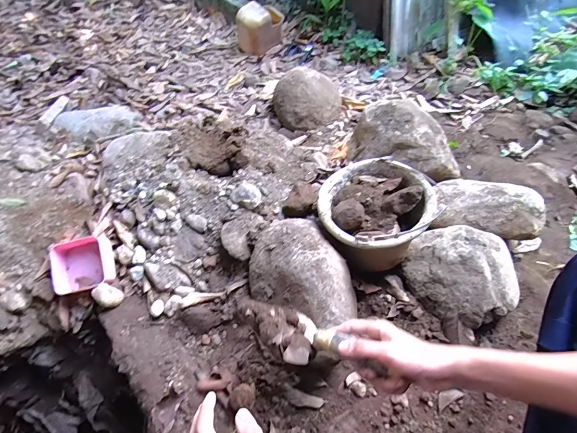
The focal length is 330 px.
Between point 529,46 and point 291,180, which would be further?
point 529,46

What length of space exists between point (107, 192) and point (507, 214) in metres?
0.980

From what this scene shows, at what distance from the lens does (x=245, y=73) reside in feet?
4.899

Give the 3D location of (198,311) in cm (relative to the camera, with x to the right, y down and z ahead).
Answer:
(-19.7, 20.7, 71.2)

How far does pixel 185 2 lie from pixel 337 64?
3.688 feet

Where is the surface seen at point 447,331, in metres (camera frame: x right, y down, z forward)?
(0.335, 0.244, 0.689)

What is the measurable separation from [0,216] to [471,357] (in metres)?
1.020

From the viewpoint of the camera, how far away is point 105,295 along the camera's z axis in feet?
2.322

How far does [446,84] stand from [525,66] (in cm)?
31.5

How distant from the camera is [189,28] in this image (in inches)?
69.17

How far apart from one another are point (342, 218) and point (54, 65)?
1.596 metres

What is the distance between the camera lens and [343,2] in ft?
4.979

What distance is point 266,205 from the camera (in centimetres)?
79.8

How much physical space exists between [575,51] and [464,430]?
149.9cm

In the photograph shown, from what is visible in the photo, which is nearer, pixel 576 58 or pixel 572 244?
pixel 572 244

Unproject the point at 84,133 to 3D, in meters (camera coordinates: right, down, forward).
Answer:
(-0.663, -0.270, 1.062)

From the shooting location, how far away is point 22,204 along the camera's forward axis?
0.833 meters

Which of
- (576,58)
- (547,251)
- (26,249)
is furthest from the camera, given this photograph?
(576,58)

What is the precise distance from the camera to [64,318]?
73.0 cm

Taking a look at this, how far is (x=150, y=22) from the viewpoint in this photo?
1.842 meters

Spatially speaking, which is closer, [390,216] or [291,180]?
[390,216]

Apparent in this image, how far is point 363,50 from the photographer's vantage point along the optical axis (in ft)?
4.746

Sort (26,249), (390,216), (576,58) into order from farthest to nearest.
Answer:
(576,58) → (26,249) → (390,216)
